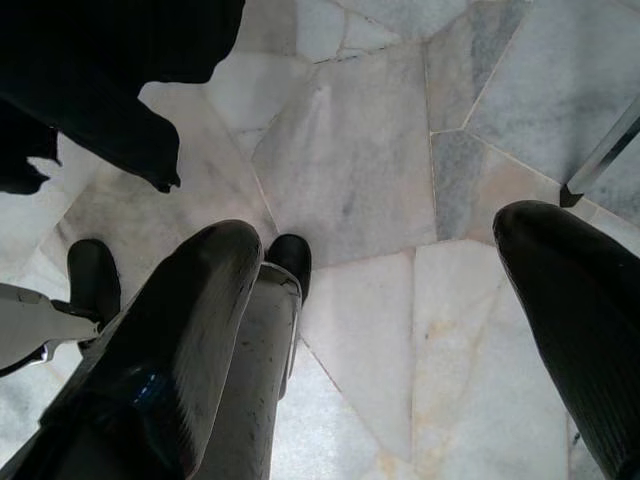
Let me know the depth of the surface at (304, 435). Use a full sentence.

Along the camera's viewing axis, the surface at (304, 435) is 65.4 centimeters out.

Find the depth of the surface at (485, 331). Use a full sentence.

The estimated depth of the surface at (485, 331) from the camera is 63.9 centimeters.

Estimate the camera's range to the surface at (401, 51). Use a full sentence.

The surface at (401, 51) appears at a camera distance of 64.2 centimeters.

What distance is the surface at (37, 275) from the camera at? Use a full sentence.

The scene depth at the surface at (37, 275) is 65.7 centimeters.

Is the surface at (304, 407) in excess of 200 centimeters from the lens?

nope

